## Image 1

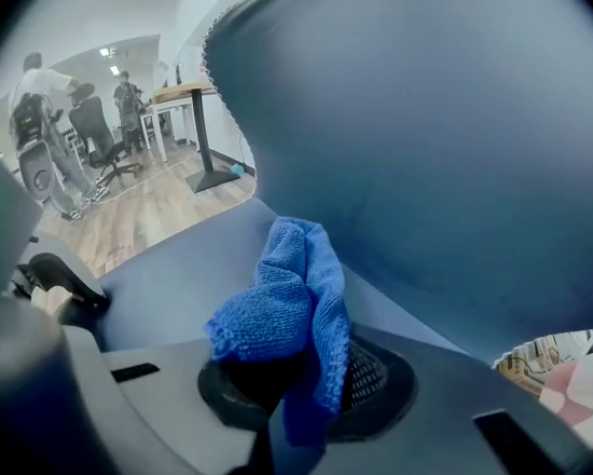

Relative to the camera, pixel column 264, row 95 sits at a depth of 12.9 cm.
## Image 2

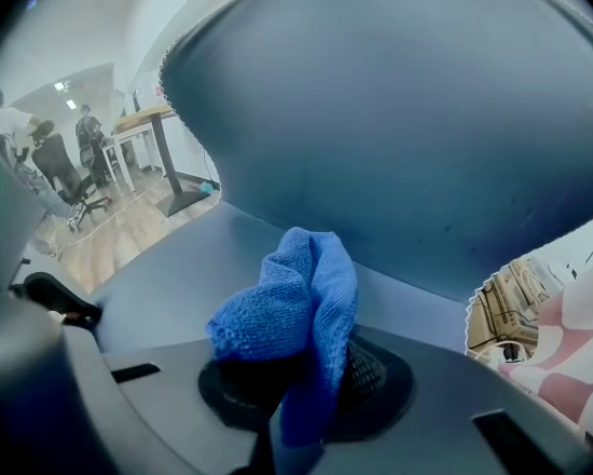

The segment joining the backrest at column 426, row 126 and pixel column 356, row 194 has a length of 7.2 cm.
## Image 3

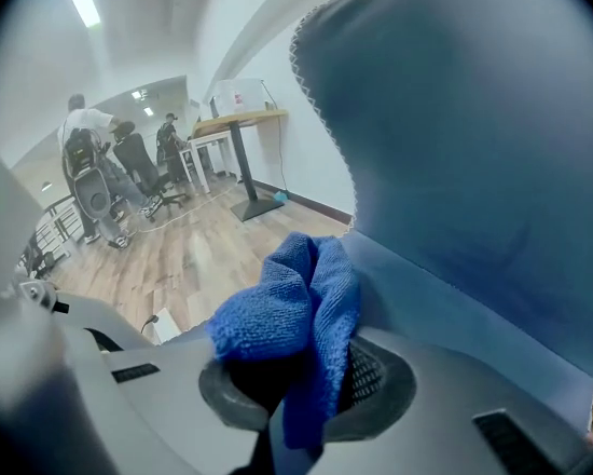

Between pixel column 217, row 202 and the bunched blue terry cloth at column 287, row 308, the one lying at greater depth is pixel column 217, row 202.
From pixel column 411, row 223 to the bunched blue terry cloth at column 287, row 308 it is 14.0 cm.
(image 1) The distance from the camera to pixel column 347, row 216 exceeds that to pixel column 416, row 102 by 7.4 cm.
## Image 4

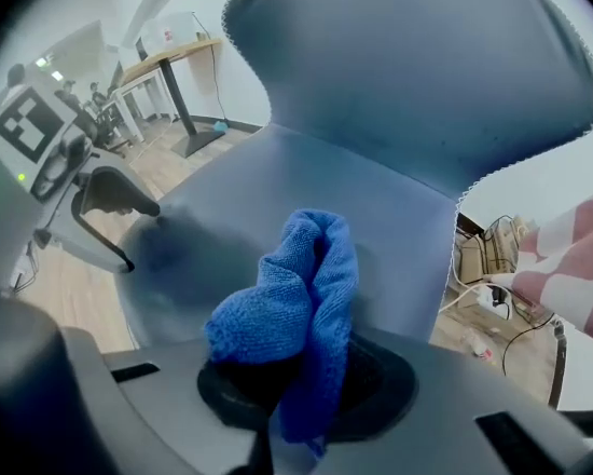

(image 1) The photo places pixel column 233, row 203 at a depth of 98.5 cm.
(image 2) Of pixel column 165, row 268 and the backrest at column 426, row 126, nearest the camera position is the backrest at column 426, row 126.
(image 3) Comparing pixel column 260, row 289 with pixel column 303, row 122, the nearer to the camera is pixel column 260, row 289.
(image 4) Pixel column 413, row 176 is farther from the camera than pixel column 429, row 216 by 2.6 cm.
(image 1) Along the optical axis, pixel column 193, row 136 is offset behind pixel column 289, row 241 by 184.9 cm.
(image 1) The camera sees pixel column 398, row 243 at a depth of 10.9 cm.
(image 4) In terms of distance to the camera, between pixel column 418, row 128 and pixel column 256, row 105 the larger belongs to pixel column 256, row 105.
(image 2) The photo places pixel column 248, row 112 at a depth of 14.2 cm.
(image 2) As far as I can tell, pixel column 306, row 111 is 11.4 cm from the camera.
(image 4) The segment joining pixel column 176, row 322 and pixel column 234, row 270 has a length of 7.7 cm.
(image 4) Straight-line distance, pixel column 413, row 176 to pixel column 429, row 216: 6.8 cm.
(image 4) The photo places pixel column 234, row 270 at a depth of 15.0 cm.
